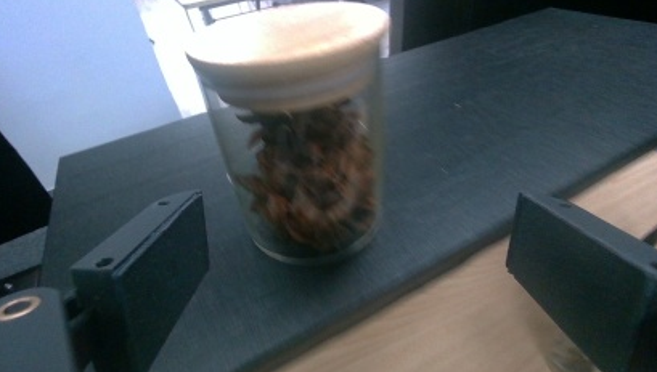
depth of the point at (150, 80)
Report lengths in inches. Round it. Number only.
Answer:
59
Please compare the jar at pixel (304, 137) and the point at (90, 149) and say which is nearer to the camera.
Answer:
jar at pixel (304, 137)
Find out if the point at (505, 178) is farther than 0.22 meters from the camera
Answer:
No
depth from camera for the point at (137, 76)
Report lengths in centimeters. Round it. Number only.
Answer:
145
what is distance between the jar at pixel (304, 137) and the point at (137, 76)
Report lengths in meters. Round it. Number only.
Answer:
1.62
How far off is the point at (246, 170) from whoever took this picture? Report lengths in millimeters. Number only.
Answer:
127
